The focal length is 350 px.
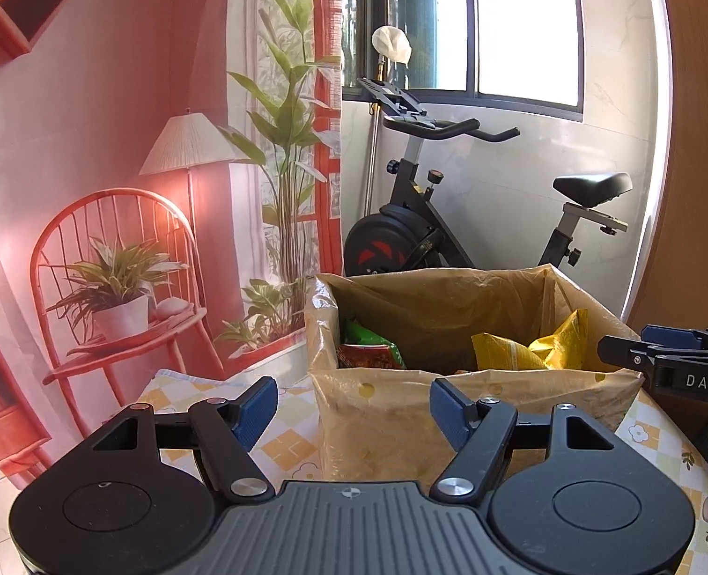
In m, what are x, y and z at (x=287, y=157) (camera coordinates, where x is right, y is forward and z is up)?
(-0.173, 0.867, 0.342)

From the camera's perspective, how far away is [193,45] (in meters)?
0.557

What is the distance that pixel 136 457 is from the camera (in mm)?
61

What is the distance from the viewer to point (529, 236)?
1181 millimetres

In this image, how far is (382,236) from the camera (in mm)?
1305

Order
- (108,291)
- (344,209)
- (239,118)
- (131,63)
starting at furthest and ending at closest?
(344,209) > (239,118) > (108,291) > (131,63)

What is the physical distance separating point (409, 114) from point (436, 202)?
0.466m

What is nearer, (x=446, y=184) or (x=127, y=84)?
(x=127, y=84)

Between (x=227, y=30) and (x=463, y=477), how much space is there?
2.868 ft

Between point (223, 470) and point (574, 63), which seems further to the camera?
point (574, 63)

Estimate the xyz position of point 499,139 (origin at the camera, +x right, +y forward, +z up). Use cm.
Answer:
(51.1, 108.2, 52.6)

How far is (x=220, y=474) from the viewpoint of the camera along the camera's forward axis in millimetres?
61

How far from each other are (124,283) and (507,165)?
125.6 centimetres

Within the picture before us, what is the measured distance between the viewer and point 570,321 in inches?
11.19

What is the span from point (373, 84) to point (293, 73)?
1.285 ft

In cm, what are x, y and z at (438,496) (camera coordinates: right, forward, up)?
(1.6, 5.7, -4.0)

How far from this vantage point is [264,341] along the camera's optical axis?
999 millimetres

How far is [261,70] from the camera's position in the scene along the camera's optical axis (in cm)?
70.7

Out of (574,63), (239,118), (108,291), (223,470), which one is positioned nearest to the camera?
(223,470)

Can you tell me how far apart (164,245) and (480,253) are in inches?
45.26

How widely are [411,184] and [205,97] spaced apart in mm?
747

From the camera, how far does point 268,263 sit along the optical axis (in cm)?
93.8
